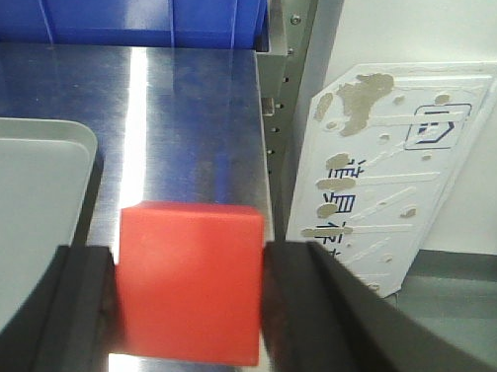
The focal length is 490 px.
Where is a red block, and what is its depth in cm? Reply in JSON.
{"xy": [190, 257], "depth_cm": 10.9}
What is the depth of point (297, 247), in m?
0.113
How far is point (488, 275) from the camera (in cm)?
122.9
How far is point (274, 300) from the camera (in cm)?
10.3
